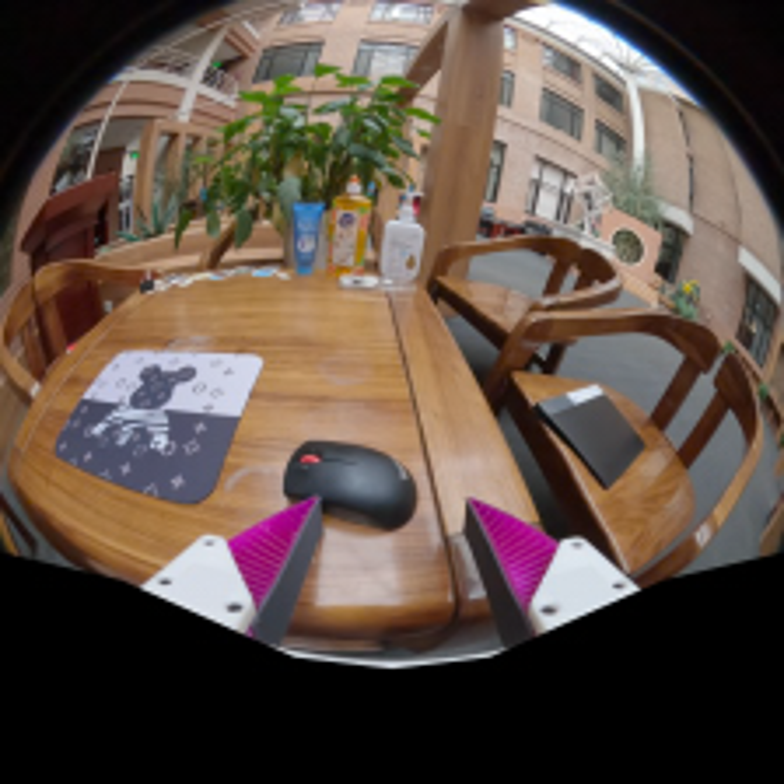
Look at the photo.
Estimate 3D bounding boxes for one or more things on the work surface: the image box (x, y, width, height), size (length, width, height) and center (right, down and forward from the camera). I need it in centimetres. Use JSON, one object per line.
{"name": "black computer mouse", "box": [284, 441, 132, 87], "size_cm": [9.1, 4.9, 2.8], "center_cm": [-2.8, 6.6, 21.0]}

